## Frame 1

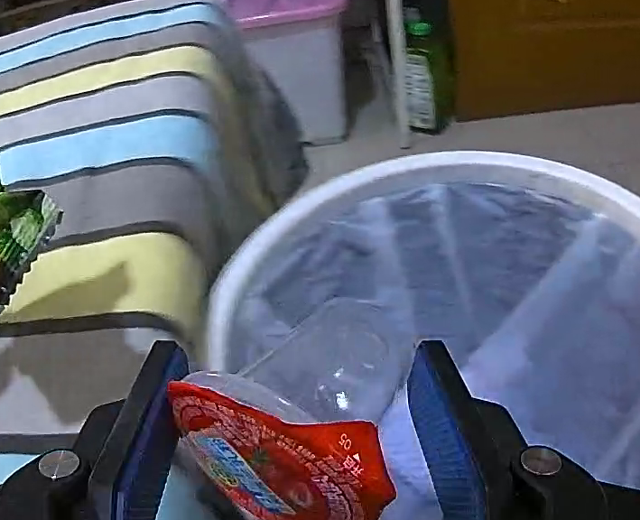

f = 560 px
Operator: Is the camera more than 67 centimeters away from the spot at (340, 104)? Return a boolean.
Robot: True
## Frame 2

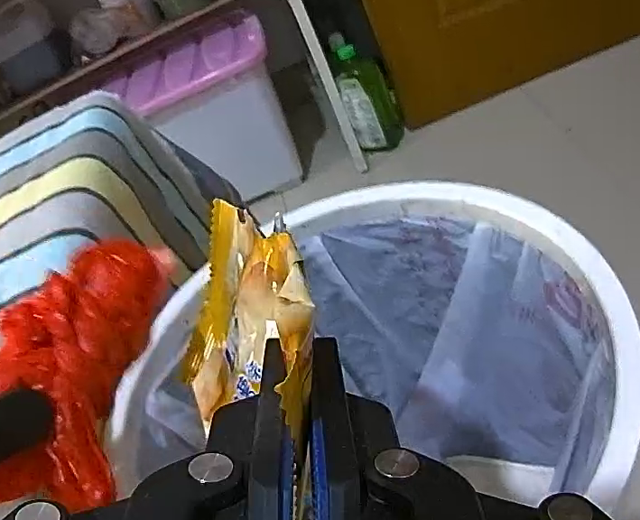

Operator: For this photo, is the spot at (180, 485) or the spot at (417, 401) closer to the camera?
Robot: The spot at (180, 485)
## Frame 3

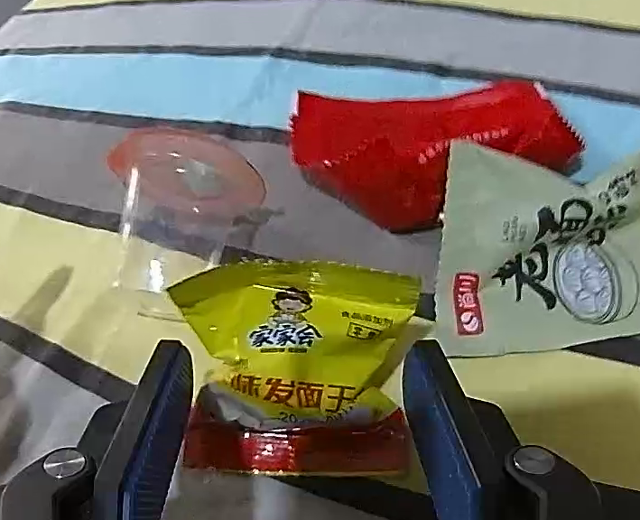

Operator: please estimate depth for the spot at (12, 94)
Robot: 26.0 centimeters
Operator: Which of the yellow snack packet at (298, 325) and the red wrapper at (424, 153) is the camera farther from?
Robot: The red wrapper
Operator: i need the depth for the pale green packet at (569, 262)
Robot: 14.3 centimeters
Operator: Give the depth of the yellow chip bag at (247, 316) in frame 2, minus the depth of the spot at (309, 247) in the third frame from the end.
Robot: -17.4 centimeters
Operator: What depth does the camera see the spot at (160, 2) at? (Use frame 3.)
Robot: 28.9 centimeters
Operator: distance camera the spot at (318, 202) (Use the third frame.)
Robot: 17.3 centimeters
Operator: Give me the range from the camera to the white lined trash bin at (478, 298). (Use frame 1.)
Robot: 35.5 centimeters
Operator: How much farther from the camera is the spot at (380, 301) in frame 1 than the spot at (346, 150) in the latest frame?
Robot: 17.6 centimeters
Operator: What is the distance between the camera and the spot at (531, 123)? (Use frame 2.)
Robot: 105.8 centimeters
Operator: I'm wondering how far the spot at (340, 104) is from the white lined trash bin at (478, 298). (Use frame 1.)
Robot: 80.3 centimeters
